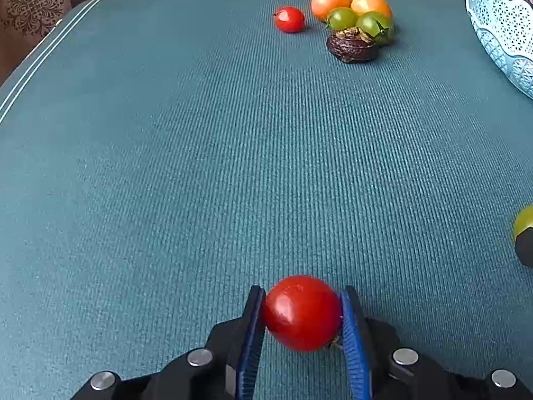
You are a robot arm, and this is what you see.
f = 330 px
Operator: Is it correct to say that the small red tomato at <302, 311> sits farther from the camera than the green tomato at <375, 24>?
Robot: No.
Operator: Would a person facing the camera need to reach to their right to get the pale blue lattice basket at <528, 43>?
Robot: No.
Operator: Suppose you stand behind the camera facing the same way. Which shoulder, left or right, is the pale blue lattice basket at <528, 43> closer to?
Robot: Right.
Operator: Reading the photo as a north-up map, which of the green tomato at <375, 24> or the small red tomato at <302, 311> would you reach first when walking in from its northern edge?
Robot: The green tomato.
